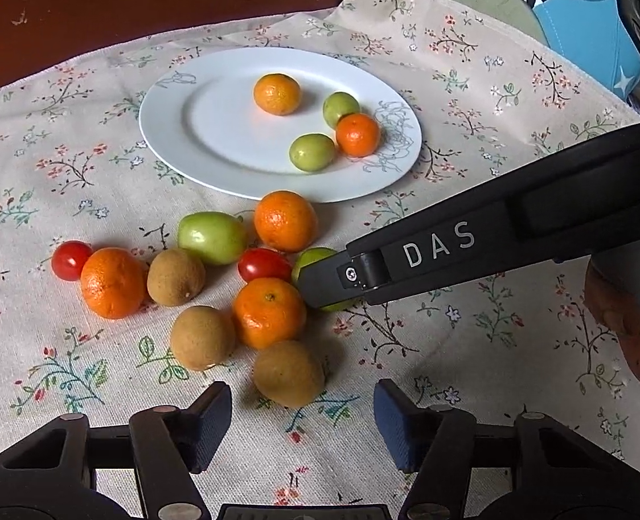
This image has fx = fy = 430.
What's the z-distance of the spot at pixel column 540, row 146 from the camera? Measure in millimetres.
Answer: approx. 346 mm
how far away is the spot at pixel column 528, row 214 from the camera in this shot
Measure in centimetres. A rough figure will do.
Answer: approx. 8 cm
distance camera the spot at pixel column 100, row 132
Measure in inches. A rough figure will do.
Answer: approx. 11 in
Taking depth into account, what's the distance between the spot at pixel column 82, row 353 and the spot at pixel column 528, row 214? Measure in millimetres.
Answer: approx. 182 mm
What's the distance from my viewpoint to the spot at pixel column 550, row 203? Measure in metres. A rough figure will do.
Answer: approx. 0.07 m
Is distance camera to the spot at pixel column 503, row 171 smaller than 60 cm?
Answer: yes
